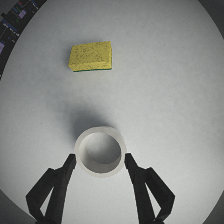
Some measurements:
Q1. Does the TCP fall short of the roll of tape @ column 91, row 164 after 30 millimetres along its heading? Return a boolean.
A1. true

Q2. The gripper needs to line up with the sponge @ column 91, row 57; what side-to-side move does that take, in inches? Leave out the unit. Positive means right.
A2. -0.8

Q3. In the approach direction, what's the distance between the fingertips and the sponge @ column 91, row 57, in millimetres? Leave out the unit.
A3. 104

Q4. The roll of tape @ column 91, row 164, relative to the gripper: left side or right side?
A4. left

